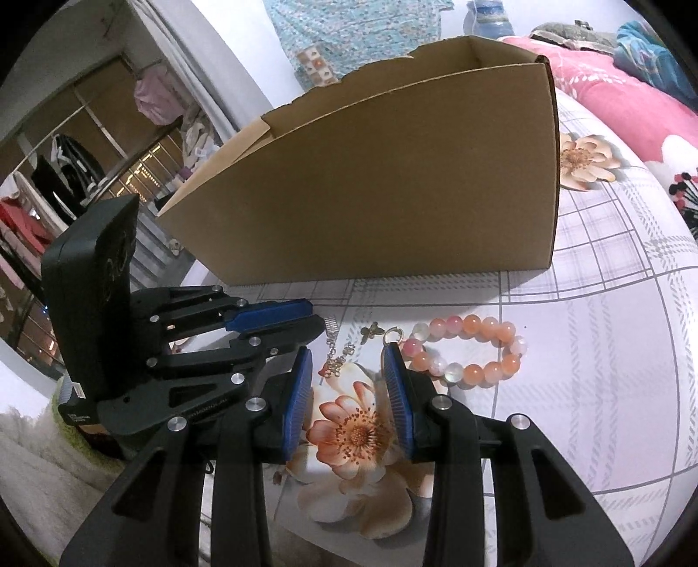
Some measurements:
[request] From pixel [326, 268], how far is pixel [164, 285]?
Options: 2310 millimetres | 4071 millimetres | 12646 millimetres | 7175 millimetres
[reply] 2310 millimetres
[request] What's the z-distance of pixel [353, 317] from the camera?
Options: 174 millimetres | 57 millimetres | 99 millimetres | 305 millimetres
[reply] 174 millimetres
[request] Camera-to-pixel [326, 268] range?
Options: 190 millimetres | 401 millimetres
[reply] 190 millimetres
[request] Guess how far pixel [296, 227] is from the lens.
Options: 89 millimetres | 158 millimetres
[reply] 158 millimetres
